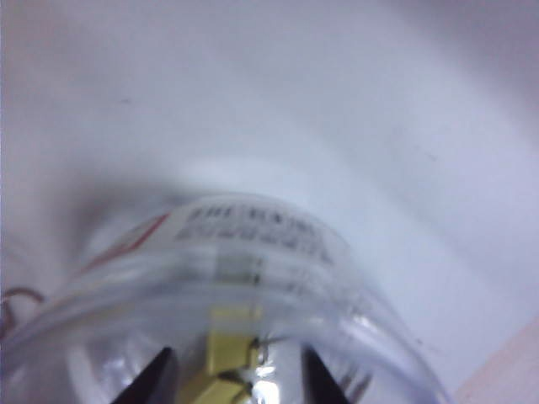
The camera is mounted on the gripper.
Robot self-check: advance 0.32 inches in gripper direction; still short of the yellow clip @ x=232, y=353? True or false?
True.
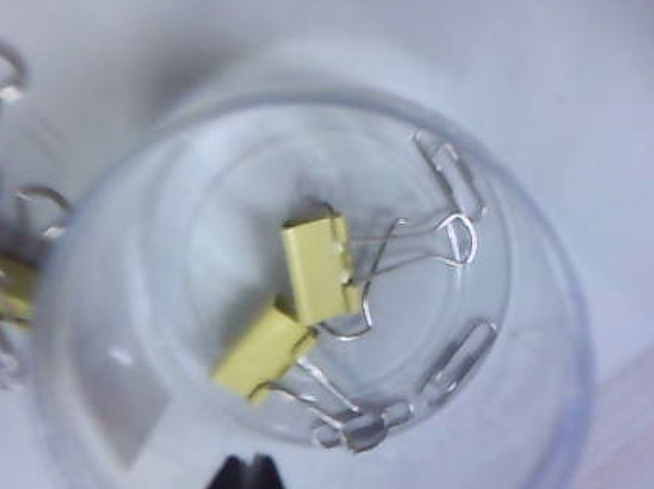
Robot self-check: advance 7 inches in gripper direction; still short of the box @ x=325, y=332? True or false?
False.
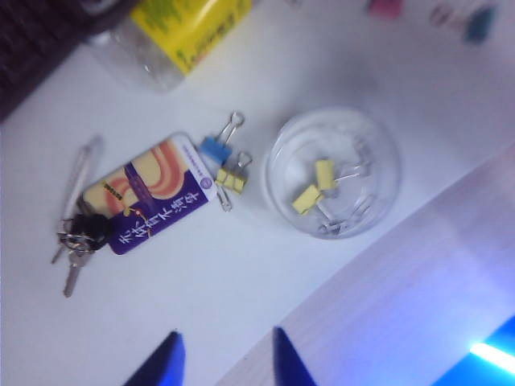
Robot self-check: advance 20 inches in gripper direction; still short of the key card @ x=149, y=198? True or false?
False.
